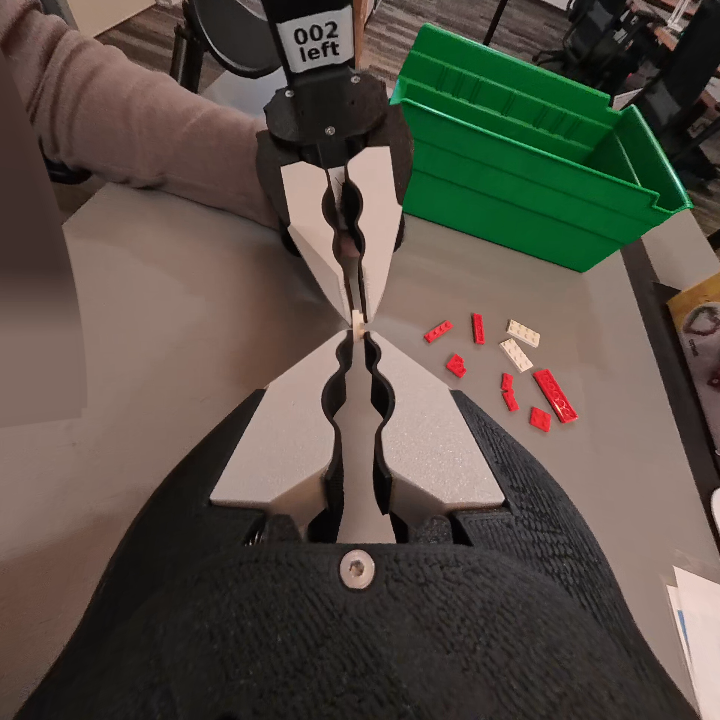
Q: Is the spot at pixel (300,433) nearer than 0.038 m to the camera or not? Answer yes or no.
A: no
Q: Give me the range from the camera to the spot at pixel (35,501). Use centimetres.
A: 16 cm
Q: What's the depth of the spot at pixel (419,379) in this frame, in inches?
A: 4 in
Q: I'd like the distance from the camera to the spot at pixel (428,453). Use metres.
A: 0.08 m
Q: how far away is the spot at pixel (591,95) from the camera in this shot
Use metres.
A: 0.37 m
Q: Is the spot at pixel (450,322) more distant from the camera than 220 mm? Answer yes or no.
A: yes
